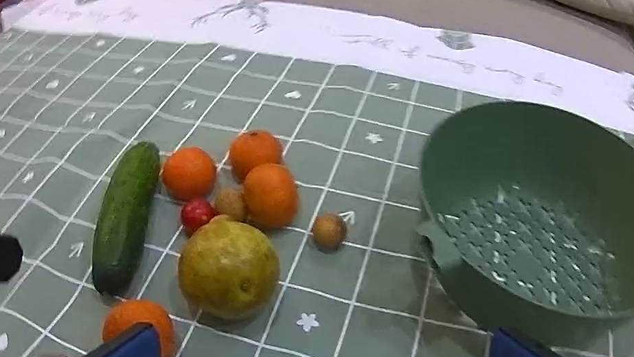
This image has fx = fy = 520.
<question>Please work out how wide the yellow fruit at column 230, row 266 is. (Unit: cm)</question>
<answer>6.0 centimeters.</answer>
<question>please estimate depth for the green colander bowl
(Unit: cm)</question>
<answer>39.5 centimeters.</answer>
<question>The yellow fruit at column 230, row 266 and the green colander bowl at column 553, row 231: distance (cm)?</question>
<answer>26.4 centimeters.</answer>
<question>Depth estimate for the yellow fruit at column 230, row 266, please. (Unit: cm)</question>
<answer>29.1 centimeters.</answer>
